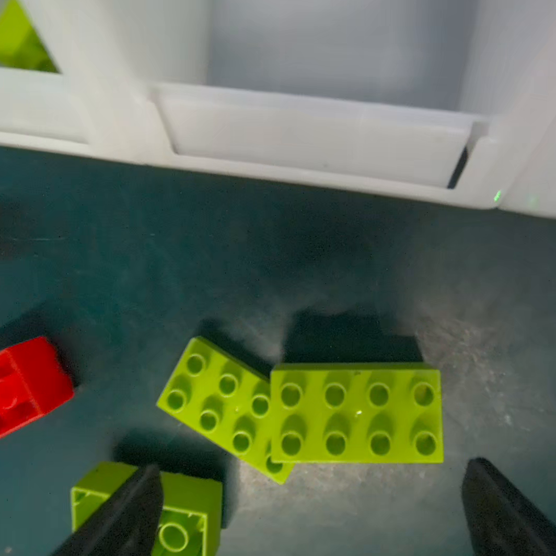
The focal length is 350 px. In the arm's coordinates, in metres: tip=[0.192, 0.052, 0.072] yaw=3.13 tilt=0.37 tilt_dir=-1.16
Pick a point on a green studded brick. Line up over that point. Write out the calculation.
Green studded brick: at (357, 414)
Where the gripper would land: (309, 416)
Offset right in the image: about 0.018 m
Offset up in the image: about 0.001 m
Image right, in the arm's axes = (cos(yaw), sin(yaw)) = (cos(3.13), sin(3.13)) = (-1.000, 0.012)
Image up, in the arm's axes = (-sin(yaw), cos(yaw)) = (-0.012, -1.000)
Move = offset right * image right + offset up * image up = 0.018 * (-1.000, 0.012) + 0.001 * (-0.012, -1.000) = (-0.018, -0.001) m
Goal = tip + move = (0.192, 0.052) + (-0.018, -0.001) = (0.174, 0.051) m
Length of the move = sqrt((-0.018)^2 + (-0.001)^2) = 0.018 m
Lined up before moving (within 0.02 m)? 0.018 < 0.02, so yes
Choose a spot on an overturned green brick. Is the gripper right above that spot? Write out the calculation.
Overturned green brick: at (186, 524)
Where the gripper would land: (309, 416)
Offset right in the image: about -0.055 m
Offset up in the image: about -0.057 m
Image right, in the arm's axes = (cos(yaw), sin(yaw)) = (cos(3.13), sin(3.13)) = (-1.000, 0.012)
Image up, in the arm's axes = (-sin(yaw), cos(yaw)) = (-0.012, -1.000)
Move = offset right * image right + offset up * image up = -0.055 * (-1.000, 0.012) + (-0.057) * (-0.012, -1.000) = (0.056, 0.056) m
Goal = tip + move = (0.192, 0.052) + (0.056, 0.056) = (0.248, 0.108) m
Length of the move = sqrt(0.056^2 + 0.056^2) = 0.079 m
Lined up (within 0.02 m)? 0.079 >= 0.02, so no
